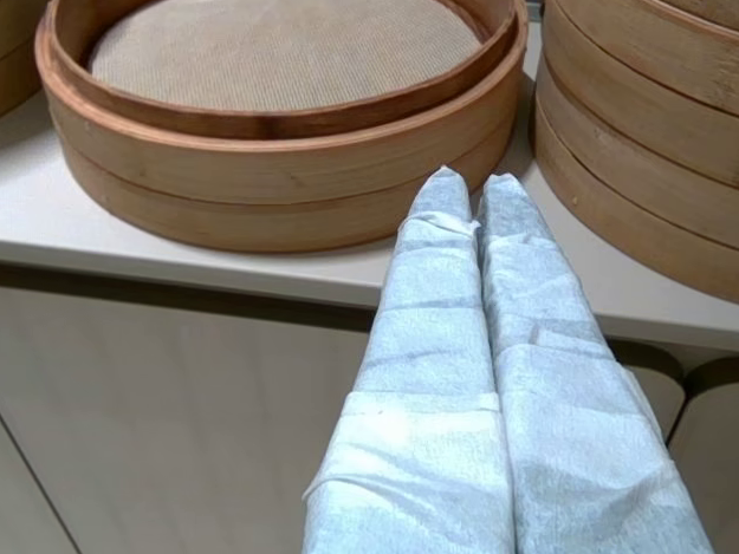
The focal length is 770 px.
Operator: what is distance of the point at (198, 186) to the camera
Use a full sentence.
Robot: The point at (198, 186) lies at roughly 36.1 cm from the camera.
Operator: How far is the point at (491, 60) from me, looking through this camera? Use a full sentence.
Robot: The z-distance from the camera to the point at (491, 60) is 38.0 cm.
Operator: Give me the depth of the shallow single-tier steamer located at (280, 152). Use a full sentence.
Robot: Relative to the camera, the shallow single-tier steamer located at (280, 152) sits at a depth of 34.3 cm.
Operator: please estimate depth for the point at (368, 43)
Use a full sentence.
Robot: The point at (368, 43) has a depth from the camera of 44.7 cm.
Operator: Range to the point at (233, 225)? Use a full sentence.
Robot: In this image, the depth of the point at (233, 225) is roughly 37.4 cm.
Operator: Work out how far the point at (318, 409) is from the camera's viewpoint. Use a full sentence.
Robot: From the viewpoint of this photo, the point at (318, 409) is 45.5 cm away.
